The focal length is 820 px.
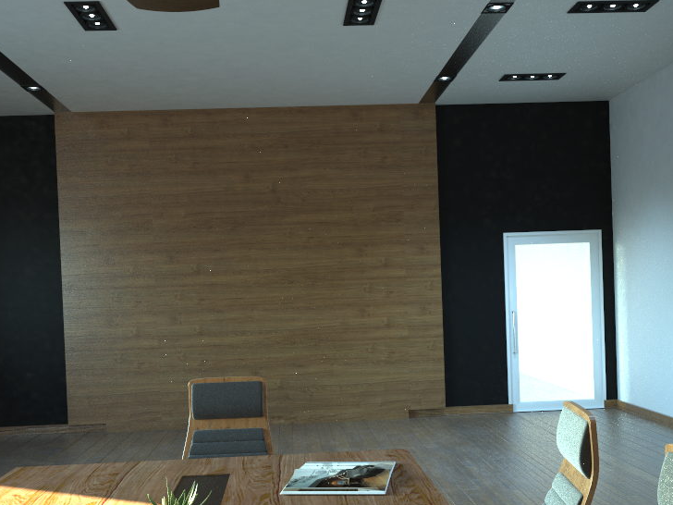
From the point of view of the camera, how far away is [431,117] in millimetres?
9809

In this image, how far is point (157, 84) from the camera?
27.9 feet

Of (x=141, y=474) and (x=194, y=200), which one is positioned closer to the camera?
(x=141, y=474)

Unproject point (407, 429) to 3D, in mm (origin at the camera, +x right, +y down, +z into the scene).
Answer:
(773, 1934, 8844)

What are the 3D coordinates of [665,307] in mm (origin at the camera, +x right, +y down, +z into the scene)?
(3458, 581, 8627)

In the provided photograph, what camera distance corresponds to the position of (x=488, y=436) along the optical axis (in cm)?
829

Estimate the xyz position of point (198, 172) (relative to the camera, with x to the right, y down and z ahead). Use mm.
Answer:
(-1610, -926, 9611)

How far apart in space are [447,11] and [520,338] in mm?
4582

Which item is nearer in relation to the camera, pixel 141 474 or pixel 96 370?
pixel 141 474

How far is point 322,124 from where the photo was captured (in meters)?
9.73

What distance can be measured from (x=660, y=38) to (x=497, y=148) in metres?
2.65

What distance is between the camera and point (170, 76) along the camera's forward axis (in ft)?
26.9

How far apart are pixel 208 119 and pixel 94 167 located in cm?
143

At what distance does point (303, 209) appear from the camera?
9.66m

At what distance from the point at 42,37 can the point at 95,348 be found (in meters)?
3.88

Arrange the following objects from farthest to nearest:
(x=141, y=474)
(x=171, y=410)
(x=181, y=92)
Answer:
1. (x=171, y=410)
2. (x=181, y=92)
3. (x=141, y=474)

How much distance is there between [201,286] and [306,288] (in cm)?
122

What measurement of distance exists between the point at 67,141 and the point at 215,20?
12.0 ft

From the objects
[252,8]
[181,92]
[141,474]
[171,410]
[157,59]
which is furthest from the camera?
[171,410]

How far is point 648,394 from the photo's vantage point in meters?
9.04

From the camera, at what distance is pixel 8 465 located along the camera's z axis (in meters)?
7.63

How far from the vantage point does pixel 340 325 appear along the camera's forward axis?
9.63 meters

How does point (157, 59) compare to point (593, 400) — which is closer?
point (157, 59)
